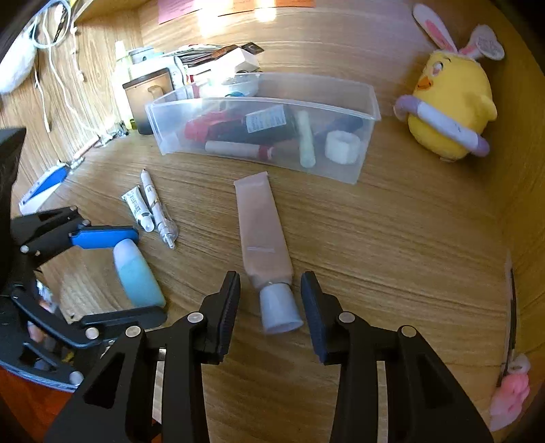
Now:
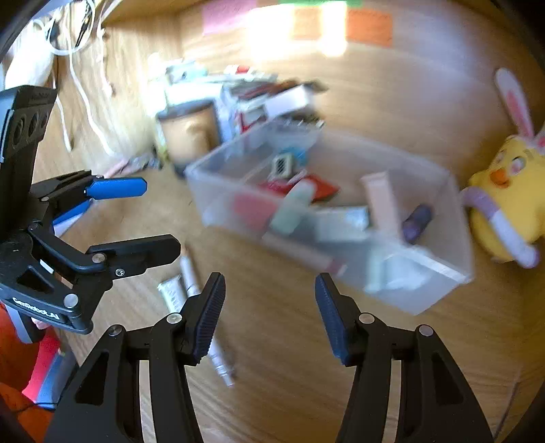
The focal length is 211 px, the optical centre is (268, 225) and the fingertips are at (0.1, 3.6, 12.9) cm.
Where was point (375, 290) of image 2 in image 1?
[310, 165]
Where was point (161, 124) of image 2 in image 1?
[126, 90]
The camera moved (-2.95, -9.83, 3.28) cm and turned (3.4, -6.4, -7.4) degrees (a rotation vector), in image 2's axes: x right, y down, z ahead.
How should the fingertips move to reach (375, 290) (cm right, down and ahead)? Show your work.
Match in image 1: (310, 165)
Lens distortion: too large to triangulate
Depth ≈ 16.0 cm
Right of the camera ≈ 9.2 cm
Down from the camera ≈ 5.6 cm
From the fingertips = (right, down, depth) - fingertips = (9.2, 5.6, 16.0) - (0.1, 3.6, 12.9) = (9.1, 2.0, 3.1) cm
Between the fingers? no
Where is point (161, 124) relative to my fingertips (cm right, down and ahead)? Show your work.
Match in image 1: (126, 90)
Lens distortion: too large to triangulate
Depth ≈ 24.3 cm
Right of the camera ≈ -15.0 cm
Down from the camera ≈ -14.3 cm
From the fingertips = (right, down, depth) - fingertips = (-15.0, -14.3, 24.3) - (0.1, 3.6, 12.9) = (-15.1, -17.9, 11.4) cm
Between the fingers? no
